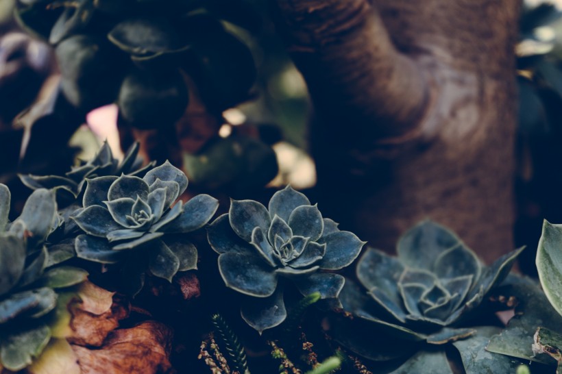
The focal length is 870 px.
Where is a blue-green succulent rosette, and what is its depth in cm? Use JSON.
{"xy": [279, 253], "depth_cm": 51.0}
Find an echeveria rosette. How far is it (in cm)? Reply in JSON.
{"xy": [421, 288], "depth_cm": 56.7}
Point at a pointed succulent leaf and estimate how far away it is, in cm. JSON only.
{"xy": [425, 244], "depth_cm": 61.1}
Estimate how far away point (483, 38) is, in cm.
75.7
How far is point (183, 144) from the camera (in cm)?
67.7
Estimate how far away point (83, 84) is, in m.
0.63
